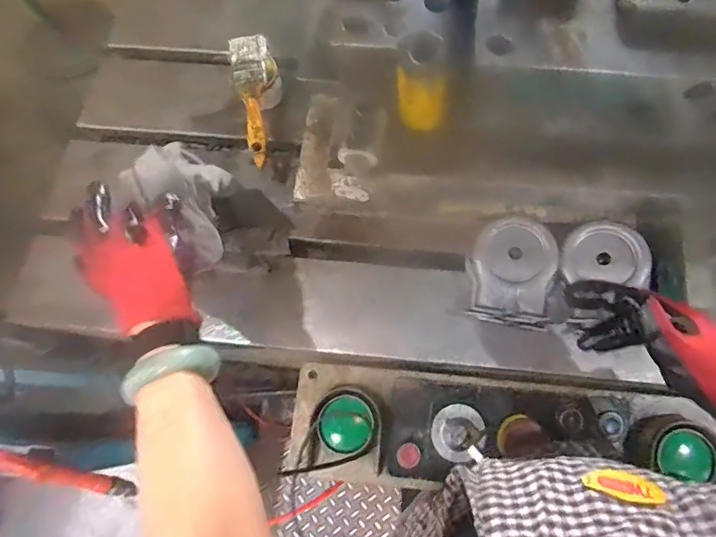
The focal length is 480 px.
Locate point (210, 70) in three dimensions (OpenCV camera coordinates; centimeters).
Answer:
(-21.4, -29.3, 71.5)

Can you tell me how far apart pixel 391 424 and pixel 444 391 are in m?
0.078

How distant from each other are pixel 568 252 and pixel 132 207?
0.460m

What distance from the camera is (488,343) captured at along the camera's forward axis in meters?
0.586

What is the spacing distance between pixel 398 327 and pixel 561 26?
0.381 metres

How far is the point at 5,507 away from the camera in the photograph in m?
1.003

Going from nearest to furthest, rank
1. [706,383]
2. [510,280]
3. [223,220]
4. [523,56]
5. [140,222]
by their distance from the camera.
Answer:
[706,383] → [523,56] → [140,222] → [510,280] → [223,220]

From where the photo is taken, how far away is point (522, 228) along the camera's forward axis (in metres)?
0.551

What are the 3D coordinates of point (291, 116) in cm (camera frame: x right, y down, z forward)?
(-9.6, -22.5, 71.3)

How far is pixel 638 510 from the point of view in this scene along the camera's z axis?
0.880 feet

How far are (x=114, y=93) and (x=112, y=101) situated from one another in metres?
0.017

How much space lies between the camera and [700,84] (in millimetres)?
362

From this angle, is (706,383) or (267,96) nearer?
(706,383)

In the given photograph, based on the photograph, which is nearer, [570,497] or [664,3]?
[570,497]

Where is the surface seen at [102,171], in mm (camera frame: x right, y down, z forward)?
(-351, -137, 699)

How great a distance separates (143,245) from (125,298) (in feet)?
0.158

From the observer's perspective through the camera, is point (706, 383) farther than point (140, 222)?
No

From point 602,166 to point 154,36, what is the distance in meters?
0.681

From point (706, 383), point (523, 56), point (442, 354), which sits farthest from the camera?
point (442, 354)

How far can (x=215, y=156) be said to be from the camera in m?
0.721

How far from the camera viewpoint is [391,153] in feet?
1.909

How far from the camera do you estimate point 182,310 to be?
440 millimetres

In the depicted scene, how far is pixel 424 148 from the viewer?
56.7cm
